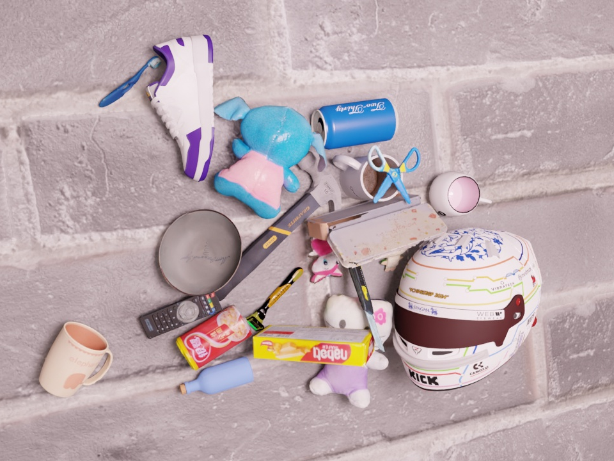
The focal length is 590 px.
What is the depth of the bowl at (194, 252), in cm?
102.5
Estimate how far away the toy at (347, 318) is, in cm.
110.5
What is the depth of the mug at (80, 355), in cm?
98.8
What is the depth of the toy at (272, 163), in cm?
101.9
